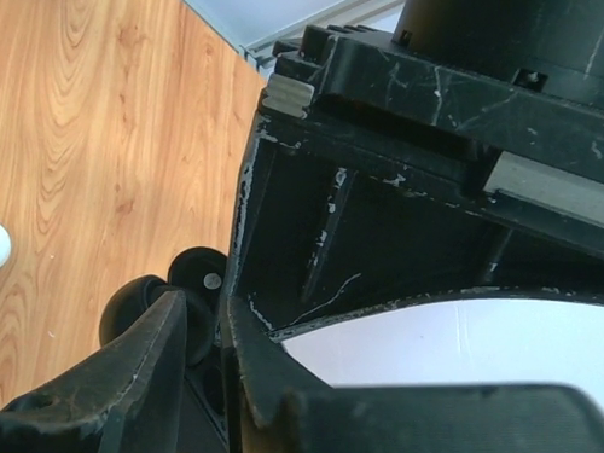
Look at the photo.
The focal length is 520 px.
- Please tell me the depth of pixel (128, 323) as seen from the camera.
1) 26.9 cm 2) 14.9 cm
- 2) 14.9 cm
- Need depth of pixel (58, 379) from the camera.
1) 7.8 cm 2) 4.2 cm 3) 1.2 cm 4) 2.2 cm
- 1) 7.8 cm
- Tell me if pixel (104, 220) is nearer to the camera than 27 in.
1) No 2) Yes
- 2) Yes
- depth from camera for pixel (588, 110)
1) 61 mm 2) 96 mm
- 2) 96 mm
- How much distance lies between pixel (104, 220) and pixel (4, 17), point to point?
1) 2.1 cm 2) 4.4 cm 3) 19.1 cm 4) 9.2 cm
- 3) 19.1 cm
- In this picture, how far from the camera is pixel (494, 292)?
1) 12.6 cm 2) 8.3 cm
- 1) 12.6 cm
